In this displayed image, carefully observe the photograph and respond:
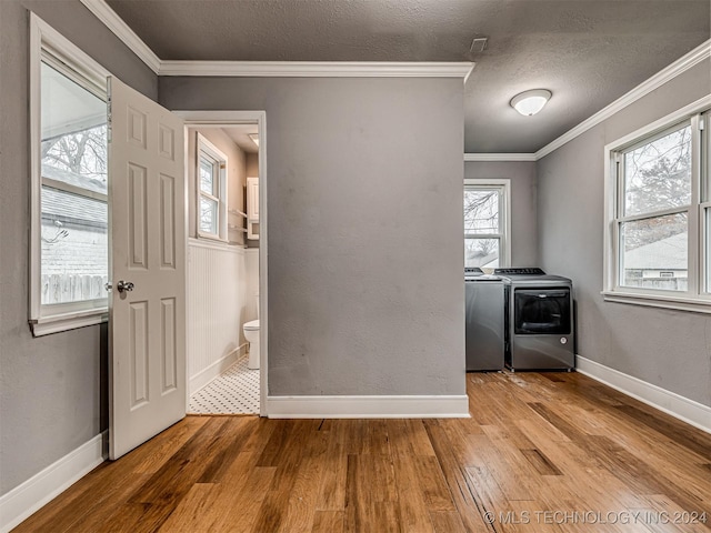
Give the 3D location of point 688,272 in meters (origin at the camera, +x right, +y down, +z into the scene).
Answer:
(2.35, 0.04, 2.50)

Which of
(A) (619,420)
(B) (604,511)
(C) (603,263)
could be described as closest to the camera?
(B) (604,511)

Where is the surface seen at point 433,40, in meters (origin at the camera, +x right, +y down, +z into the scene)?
(0.49, -1.42, 2.23)

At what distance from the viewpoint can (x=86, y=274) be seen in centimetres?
194

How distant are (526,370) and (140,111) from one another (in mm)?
3999

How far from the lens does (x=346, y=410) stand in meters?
2.54

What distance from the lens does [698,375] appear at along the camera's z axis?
2.38 meters

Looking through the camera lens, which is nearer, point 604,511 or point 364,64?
point 604,511

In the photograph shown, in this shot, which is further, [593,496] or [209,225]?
[209,225]

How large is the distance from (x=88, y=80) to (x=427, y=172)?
2.11 meters

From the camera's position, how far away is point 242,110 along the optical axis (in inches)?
101

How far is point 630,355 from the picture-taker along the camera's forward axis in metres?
2.98

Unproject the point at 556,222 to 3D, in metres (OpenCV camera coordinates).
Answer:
(2.30, -0.50, 4.06)

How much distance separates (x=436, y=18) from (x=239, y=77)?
55.1 inches

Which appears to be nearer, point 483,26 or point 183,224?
point 483,26

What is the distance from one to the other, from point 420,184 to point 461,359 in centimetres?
130

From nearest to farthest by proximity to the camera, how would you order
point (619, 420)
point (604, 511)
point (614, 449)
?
point (604, 511), point (614, 449), point (619, 420)

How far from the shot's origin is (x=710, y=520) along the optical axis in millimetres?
1486

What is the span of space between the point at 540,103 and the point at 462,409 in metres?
2.48

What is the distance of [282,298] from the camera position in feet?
8.39

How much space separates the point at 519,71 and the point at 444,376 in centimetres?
227

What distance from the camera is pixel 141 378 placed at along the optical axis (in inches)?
83.6

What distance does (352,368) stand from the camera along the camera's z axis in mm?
2561
